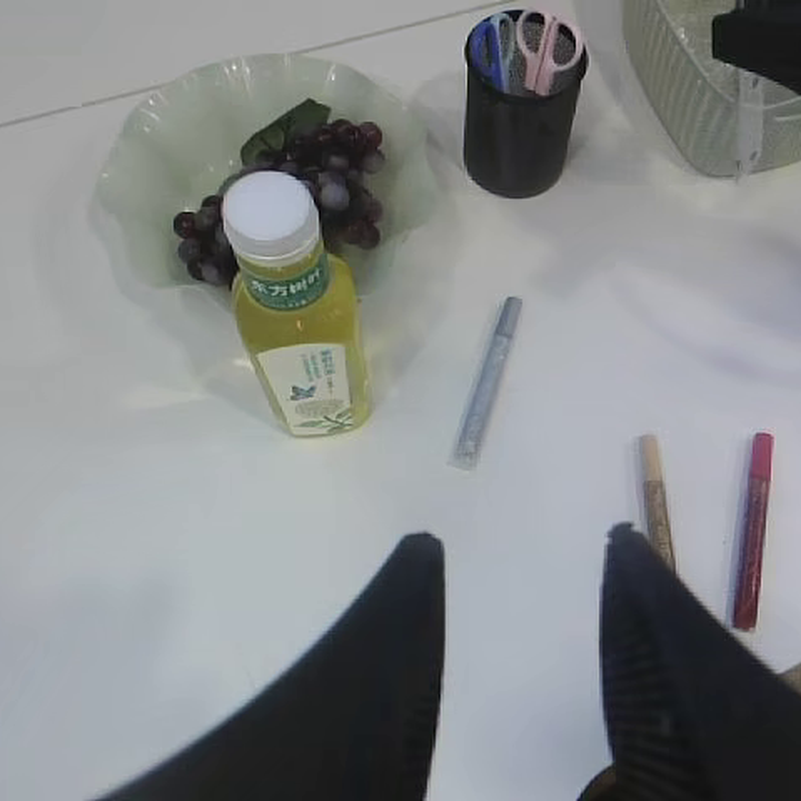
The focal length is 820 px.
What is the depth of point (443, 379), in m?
0.554
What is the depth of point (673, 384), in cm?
56.7
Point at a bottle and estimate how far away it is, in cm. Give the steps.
Location: (296, 296)
Edges: (234, 310), (356, 295)
Span in pixels = √((356 − 234)² + (310 − 295)²) = 123 px
Physical span ≈ 6.1 cm
Distance = focal length × physical span / span in pixels = 820 × 6.1 / 123 = 40.7 cm
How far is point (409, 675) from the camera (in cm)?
8.9
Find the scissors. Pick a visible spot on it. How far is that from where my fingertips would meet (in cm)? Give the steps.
Where the fingertips would meet: at (525, 589), depth ≈ 12.0 cm
Scissors: at (544, 67), depth ≈ 55.7 cm
Ahead = object depth − fingertip depth = 55.7 − 12.0 = 43.7 cm
Right of the fingertips ≈ 2.2 cm
Down from the fingertips ≈ -23.8 cm
Total distance = √(ahead² + right² + down²) = √(43.7² + 2.2² + (-23.8)²) = 49.8 cm
